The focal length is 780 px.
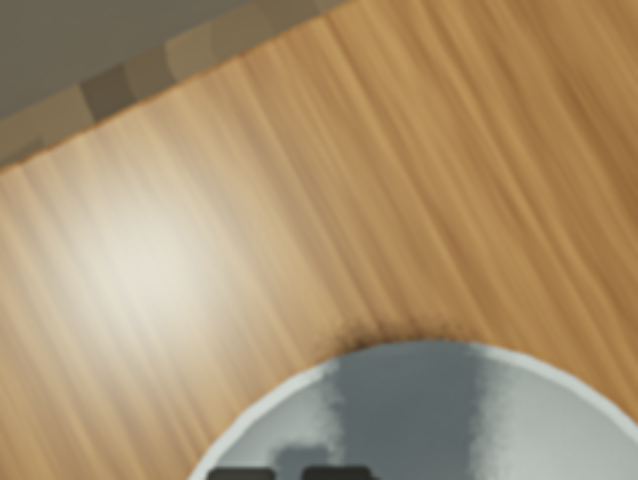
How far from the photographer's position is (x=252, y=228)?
0.765 ft

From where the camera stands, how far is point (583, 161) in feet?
0.806

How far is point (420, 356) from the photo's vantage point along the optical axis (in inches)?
7.88

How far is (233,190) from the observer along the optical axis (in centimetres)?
23.4

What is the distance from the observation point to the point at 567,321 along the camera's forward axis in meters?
0.240

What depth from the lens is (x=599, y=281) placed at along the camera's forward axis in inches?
9.53

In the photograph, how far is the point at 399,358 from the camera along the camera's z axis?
0.655 feet
